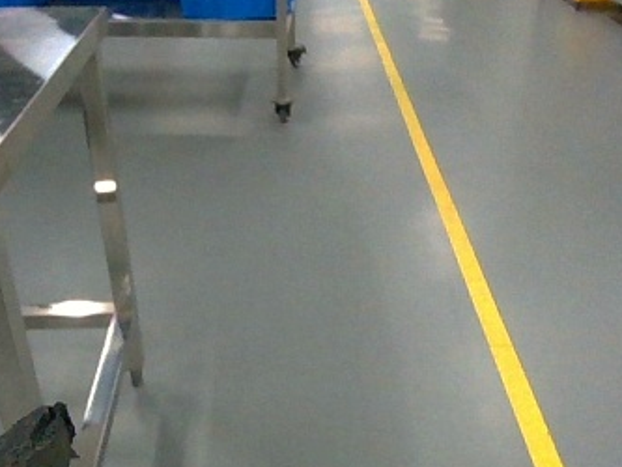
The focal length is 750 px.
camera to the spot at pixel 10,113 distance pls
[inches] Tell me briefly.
The camera is separated from the spot at pixel 10,113 by 31.8 in.
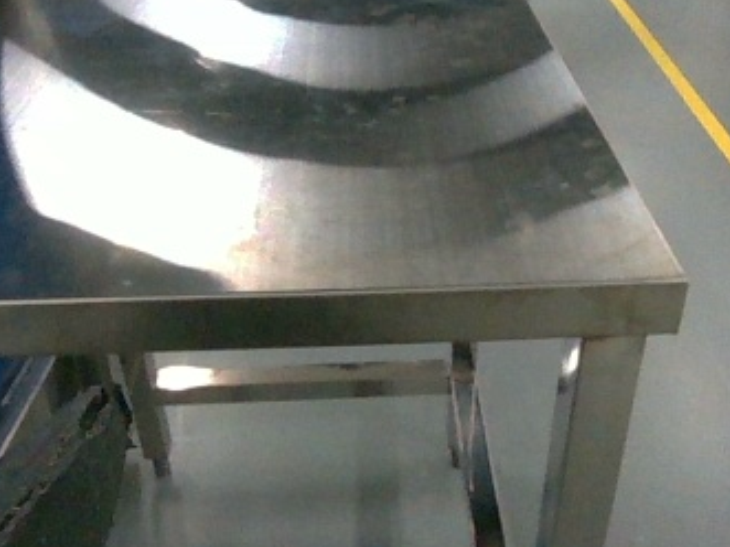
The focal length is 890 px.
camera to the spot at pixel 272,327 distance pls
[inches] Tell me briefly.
The camera is separated from the spot at pixel 272,327 by 19.1 in.
